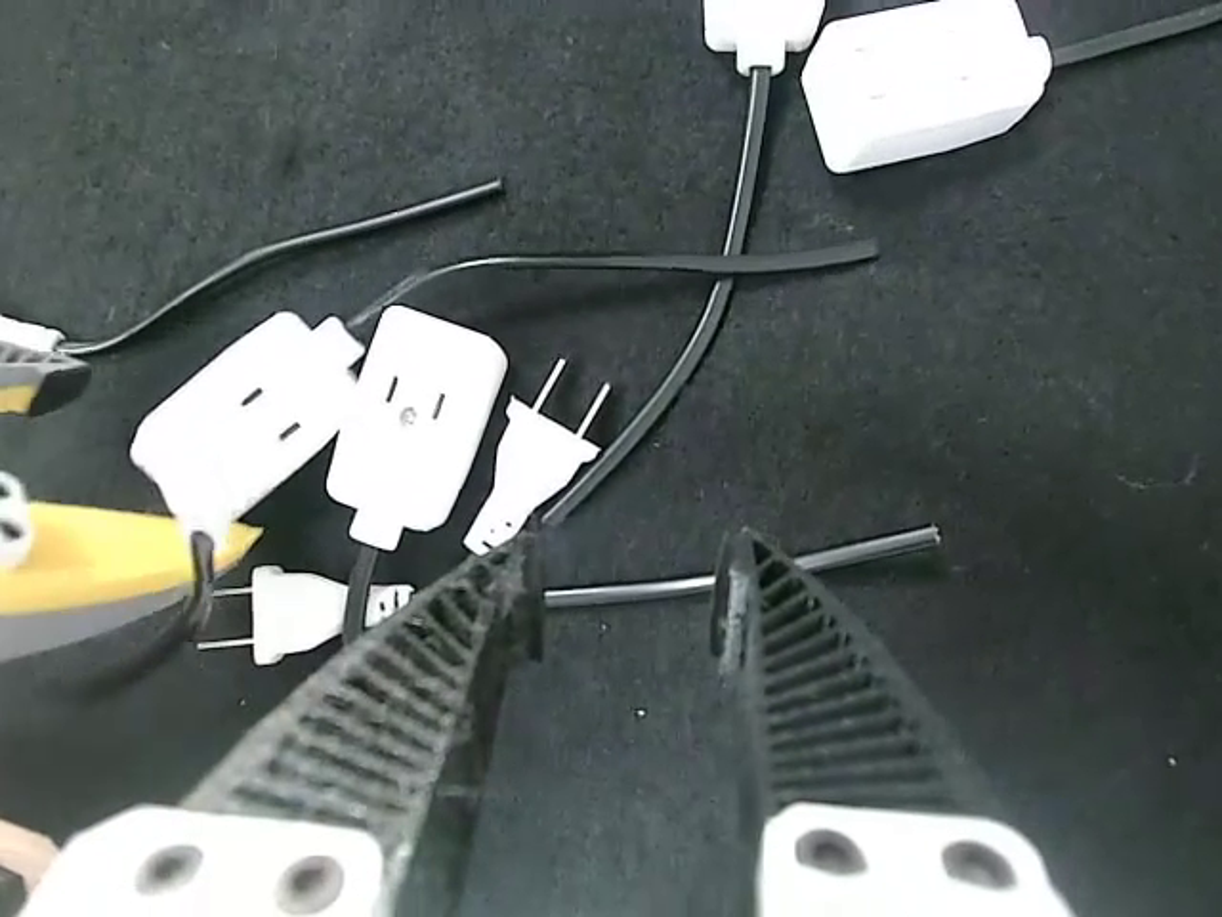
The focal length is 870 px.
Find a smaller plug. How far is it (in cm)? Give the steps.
Position in the image: (541, 457)
Edges: (500, 450), (574, 474)
Size in the image = sqrt((574 - 500)^2 + (474 - 450)^2) = 78 px
Actual size ≈ 1.9 cm
Distance = focal length * actual size / size in the image = 870 * 1.9 / 78 = 21.2 cm
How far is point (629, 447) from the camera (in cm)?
21.4
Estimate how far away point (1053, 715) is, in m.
0.200
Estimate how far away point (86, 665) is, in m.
0.226
